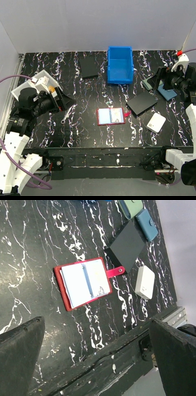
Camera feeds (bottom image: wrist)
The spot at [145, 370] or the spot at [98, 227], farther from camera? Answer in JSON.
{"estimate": "spot at [145, 370]"}
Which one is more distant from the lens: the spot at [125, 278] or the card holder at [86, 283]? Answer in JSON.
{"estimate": "spot at [125, 278]"}
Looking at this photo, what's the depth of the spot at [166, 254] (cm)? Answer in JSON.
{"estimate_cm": 77.7}
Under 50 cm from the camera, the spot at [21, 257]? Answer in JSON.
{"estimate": true}
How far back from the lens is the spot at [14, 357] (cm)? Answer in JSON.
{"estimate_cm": 9.8}
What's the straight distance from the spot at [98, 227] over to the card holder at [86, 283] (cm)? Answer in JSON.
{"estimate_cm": 17.7}
